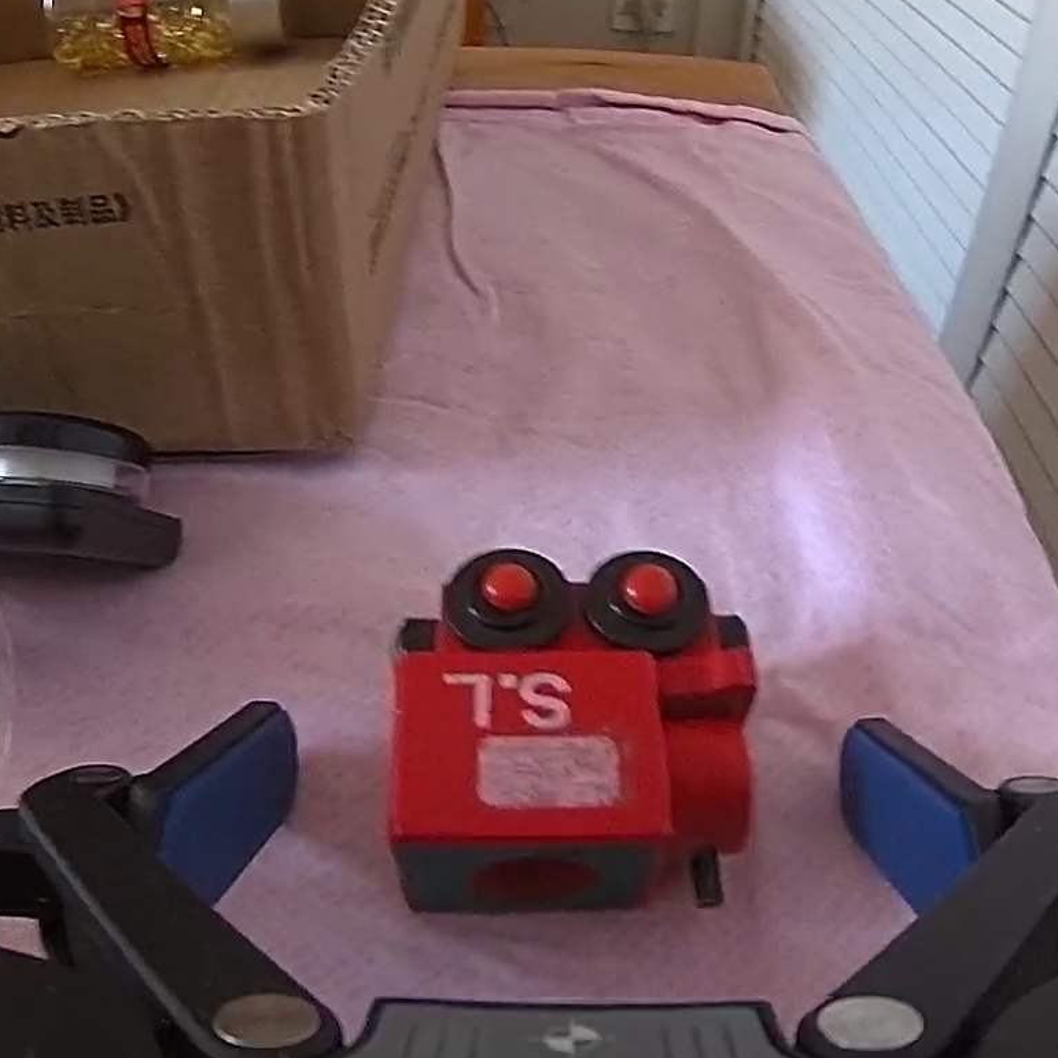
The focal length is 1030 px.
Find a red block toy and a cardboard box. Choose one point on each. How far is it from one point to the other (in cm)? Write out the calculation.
Red block toy: at (571, 758), depth ≈ 13.0 cm
Cardboard box: at (174, 255), depth ≈ 16.8 cm
Gap in the image plane ≈ 10.4 cm
Depth gap = 16.8 - 13.0 = 3.8 cm
Straight-line distance = √(gap in the image plane² + depth gap²) = √(10.4² + 3.8²) = 11.1 cm
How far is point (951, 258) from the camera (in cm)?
70.1
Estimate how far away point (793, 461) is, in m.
0.212
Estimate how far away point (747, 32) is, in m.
1.209
